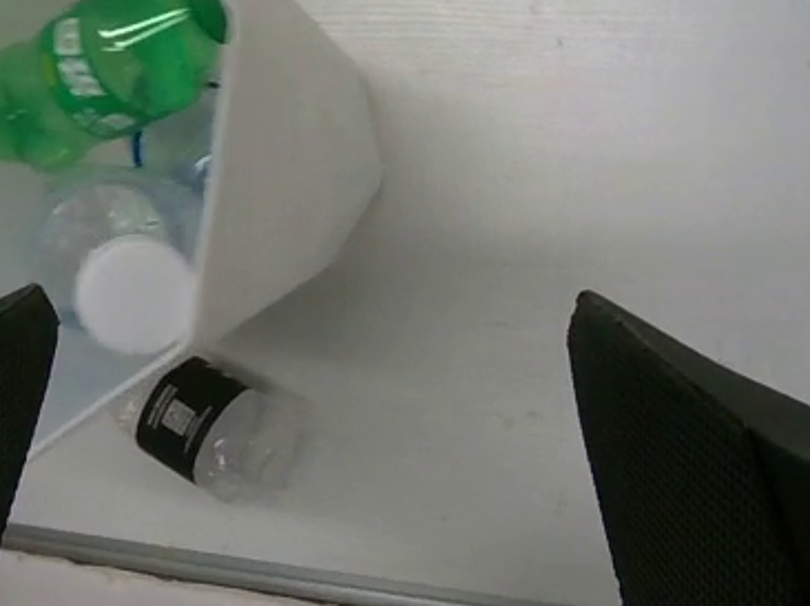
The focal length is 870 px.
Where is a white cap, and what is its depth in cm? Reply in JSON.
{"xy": [131, 281], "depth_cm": 22.5}
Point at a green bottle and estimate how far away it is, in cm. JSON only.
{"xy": [127, 56], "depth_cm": 34.9}
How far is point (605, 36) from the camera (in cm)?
46.4
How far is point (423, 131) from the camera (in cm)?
49.3
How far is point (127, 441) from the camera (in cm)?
55.5
